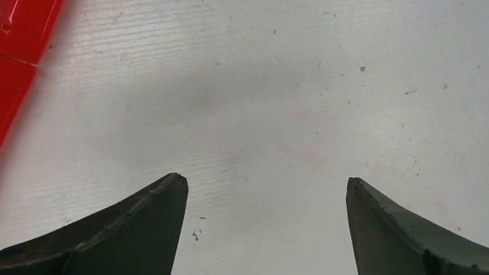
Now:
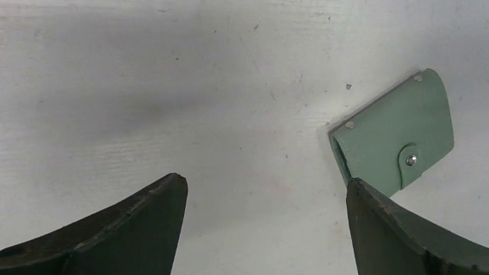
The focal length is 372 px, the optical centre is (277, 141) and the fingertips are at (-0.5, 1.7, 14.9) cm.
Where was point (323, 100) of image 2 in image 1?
[342, 83]
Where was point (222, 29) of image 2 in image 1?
[248, 37]
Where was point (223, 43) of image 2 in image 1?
[250, 47]
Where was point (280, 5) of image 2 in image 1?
[291, 12]
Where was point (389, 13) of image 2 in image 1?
[389, 2]
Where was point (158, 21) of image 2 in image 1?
[201, 39]
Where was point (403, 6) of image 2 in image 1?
out of view
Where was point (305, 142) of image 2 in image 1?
[331, 120]
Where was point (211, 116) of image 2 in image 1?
[250, 105]
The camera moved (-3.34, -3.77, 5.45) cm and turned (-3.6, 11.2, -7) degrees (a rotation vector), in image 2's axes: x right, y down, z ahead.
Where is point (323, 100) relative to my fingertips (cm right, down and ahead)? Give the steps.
In image 1: (342, 83)
Lens distortion: small
Corrected for the turn = (342, 83) rotated by (3.6, -11.2, 7) degrees = (277, 64)
Shift in x = 277 − 323 = -46 px
Pixels from centre = 277 − 277 = 0 px
Depth = (focal length × move right − pixels from centre × move ahead) / shift = (372 × (-3.34) − 0 × 5.45) / (-46) = (-1242.48 − 0) / (-46) = -1242.48 / (-46) = 27.0 cm
Right of the camera = (x − centre x) × depth / focal length = (323 − 277) × 27.0 / 372 = 3.3 cm
Down from the camera = (y − centre y) × depth / focal length = (100 − 141) × 27.0 / 372 = -3.0 cm
Offset = (right, down, depth) − fingertips = (3.3, -3.0, 27.0) − (-0.5, 1.7, 14.9) = (3.8, -4.7, 12.1) cm
Between the fingers? no
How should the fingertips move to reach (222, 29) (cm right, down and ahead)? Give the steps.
In image 1: (248, 37)
Lens distortion: small
Corrected for the turn = (248, 37) rotated by (3.6, -11.2, 7) degrees = (187, 0)
Shift in x = 187 − 222 = -35 px
Pixels from centre = 187 − 277 = -90 px
Depth = (focal length × move right − pixels from centre × move ahead) / shift = (372 × (-3.34) − (-90) × 5.45) / (-35) = (-1242.48 − (-490.5)) / (-35) = -751.98 / (-35) = 21.5 cm
Right of the camera = (x − centre x) × depth / focal length = (222 − 277) × 21.5 / 372 = -3.2 cm
Down from the camera = (y − centre y) × depth / focal length = (29 − 141) × 21.5 / 372 = -6.5 cm
Offset = (right, down, depth) − fingertips = (-3.2, -6.5, 21.5) − (-0.5, 1.7, 14.9) = (-2.7, -8.2, 6.6) cm
Between the fingers? no
